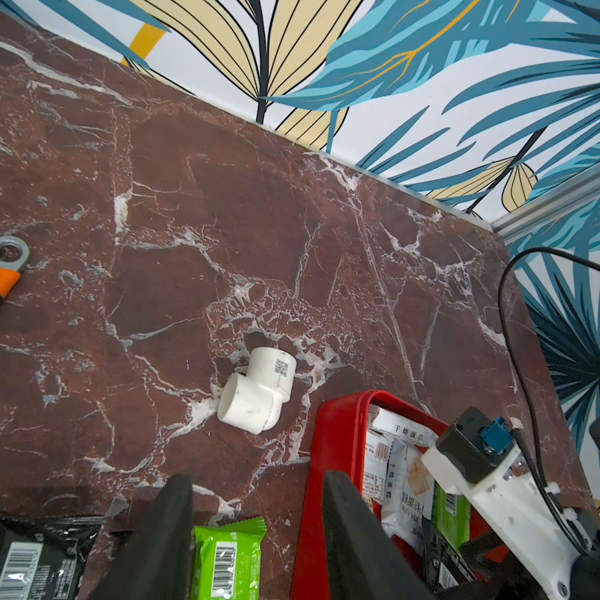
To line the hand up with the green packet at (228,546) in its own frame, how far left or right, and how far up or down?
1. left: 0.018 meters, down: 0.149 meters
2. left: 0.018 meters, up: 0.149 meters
1.
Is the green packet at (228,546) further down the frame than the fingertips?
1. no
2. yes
2.
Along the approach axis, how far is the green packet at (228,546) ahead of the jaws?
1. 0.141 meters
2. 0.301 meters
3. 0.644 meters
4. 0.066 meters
4.
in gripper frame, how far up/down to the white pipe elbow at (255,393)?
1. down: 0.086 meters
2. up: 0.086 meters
1.
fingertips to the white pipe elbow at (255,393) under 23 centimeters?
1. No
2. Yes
2.
